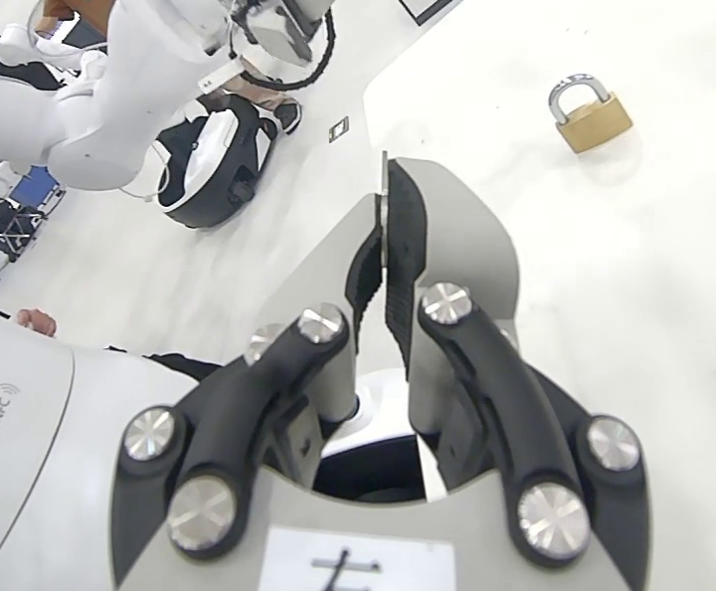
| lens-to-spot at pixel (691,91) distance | 11.5 inches |
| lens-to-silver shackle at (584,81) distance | 11.5 inches |
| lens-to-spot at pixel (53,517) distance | 13.4 inches |
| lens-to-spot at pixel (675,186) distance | 11.0 inches |
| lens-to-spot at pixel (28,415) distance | 13.7 inches |
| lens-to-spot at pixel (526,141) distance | 14.9 inches |
